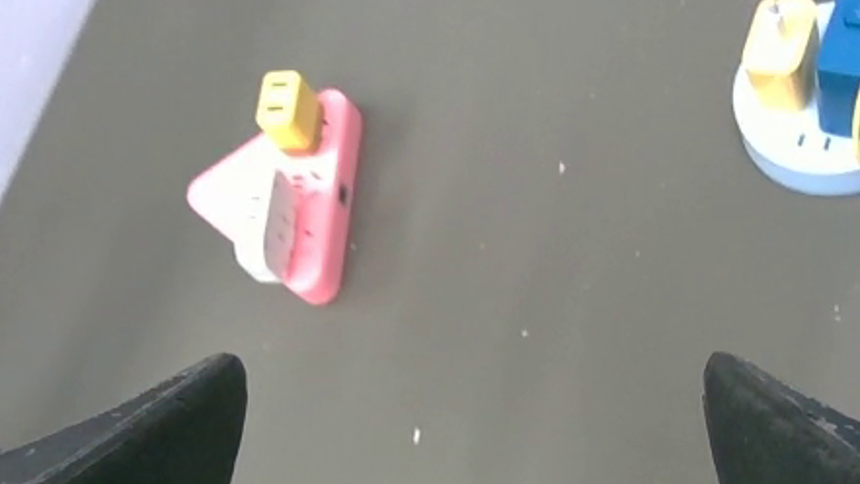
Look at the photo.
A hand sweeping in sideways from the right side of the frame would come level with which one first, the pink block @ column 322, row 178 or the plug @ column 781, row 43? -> the plug
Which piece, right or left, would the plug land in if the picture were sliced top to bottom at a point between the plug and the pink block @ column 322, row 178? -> right
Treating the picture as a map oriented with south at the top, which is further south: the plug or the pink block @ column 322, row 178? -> the plug
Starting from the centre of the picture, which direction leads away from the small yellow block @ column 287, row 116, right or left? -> right
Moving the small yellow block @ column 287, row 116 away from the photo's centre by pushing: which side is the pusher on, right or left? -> right
